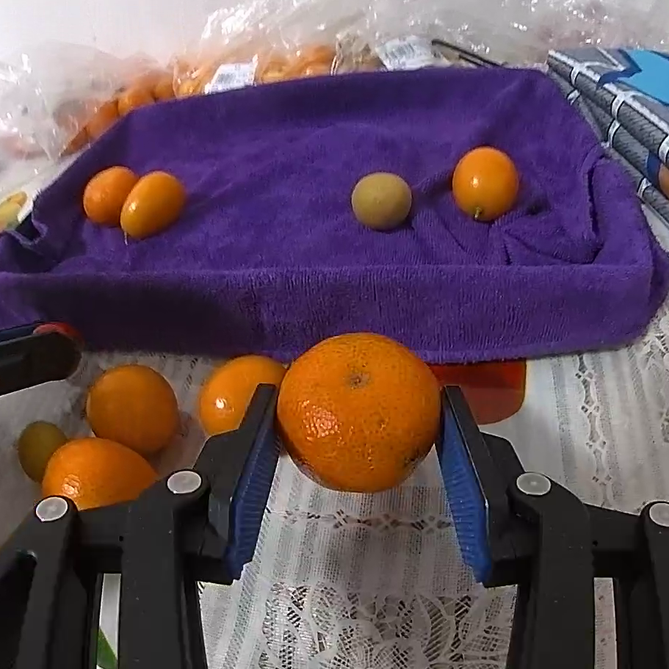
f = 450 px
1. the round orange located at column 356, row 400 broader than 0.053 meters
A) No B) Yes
A) No
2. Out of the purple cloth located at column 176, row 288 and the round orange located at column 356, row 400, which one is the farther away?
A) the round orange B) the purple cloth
B) the purple cloth
